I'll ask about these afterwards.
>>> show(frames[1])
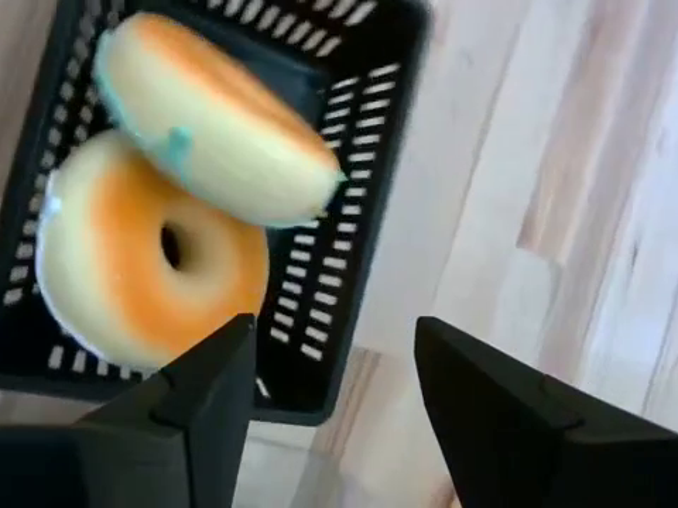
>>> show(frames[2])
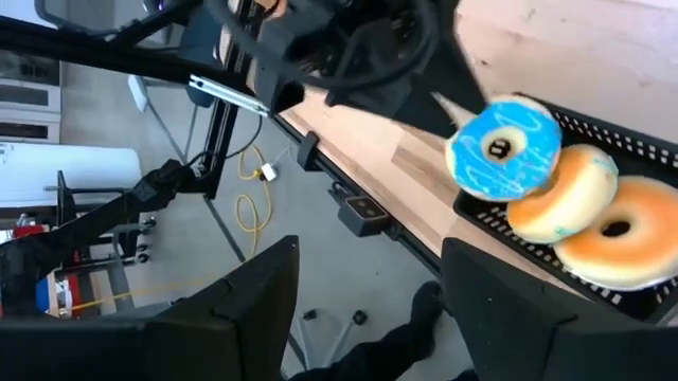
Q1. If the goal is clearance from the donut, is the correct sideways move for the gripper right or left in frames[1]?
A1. right

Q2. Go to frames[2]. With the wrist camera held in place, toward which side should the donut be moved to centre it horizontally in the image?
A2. left

